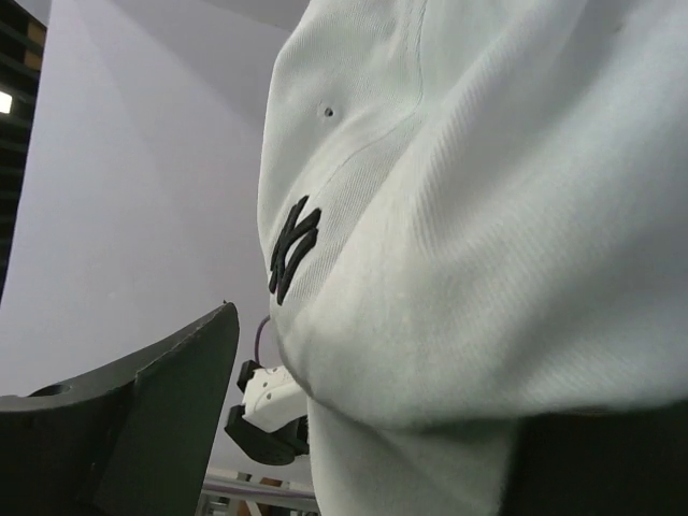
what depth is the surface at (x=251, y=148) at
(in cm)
92.7 cm

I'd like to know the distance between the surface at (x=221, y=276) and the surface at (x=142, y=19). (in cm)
56.3 cm

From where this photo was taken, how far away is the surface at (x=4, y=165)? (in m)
2.673 m

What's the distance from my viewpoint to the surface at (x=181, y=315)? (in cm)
96.0 cm

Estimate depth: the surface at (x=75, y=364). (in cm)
94.8 cm

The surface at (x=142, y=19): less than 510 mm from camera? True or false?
false

